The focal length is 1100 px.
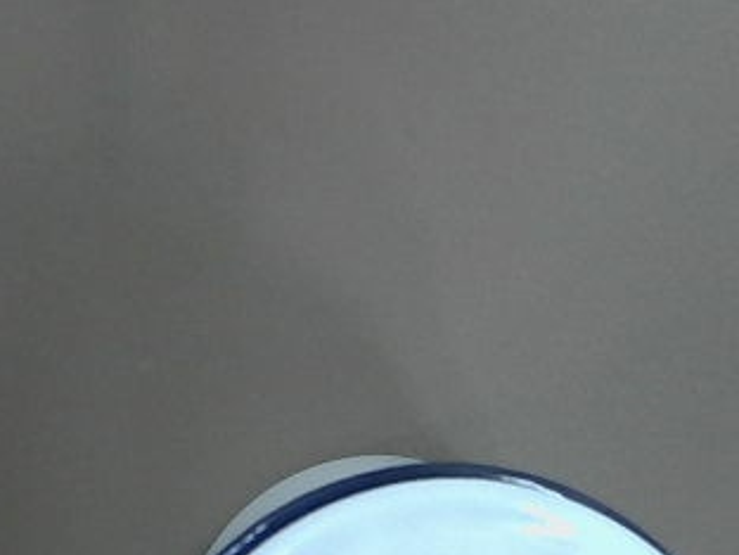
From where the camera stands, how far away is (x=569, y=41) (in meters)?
0.300

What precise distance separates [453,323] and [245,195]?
0.211 feet

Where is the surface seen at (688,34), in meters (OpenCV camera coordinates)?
(0.088, -0.067, 0.304)

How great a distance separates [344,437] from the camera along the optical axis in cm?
28.6

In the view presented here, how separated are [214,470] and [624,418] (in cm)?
10.8

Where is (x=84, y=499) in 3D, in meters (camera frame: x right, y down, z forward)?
(-0.072, 0.056, 0.278)

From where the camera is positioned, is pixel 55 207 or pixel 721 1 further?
pixel 721 1

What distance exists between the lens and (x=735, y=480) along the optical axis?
0.973 ft

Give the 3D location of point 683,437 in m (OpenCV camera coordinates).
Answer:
(0.083, 0.042, 0.296)

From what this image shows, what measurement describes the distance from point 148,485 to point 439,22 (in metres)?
0.144

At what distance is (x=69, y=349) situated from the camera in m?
0.280

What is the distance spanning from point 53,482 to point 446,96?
144 mm

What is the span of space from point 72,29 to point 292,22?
58 mm

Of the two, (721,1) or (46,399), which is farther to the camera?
(721,1)

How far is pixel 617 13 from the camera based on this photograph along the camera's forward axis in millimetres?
302

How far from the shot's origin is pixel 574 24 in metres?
0.301

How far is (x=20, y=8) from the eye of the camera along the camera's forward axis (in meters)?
0.285

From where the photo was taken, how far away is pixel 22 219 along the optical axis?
28.1 centimetres

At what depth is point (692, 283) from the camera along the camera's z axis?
299 millimetres

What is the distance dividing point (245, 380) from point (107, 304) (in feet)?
0.133
